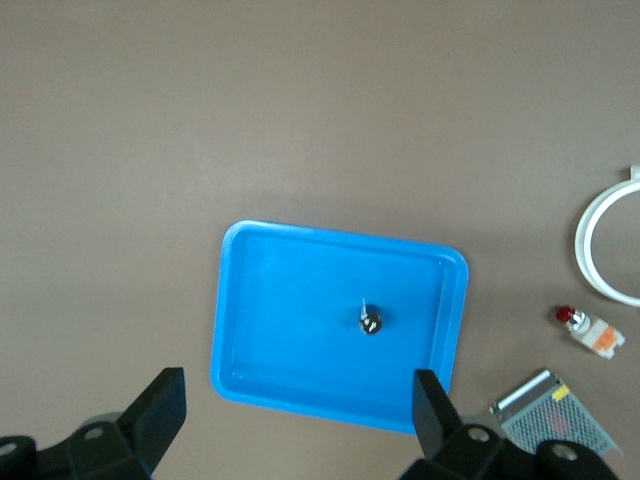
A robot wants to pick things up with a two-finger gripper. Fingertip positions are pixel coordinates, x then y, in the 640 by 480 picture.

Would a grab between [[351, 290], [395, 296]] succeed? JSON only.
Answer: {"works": false, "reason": "misses"}

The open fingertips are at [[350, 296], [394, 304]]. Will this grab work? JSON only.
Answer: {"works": false, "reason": "slips"}

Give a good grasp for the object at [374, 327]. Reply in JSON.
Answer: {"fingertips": [[352, 317], [388, 316]]}

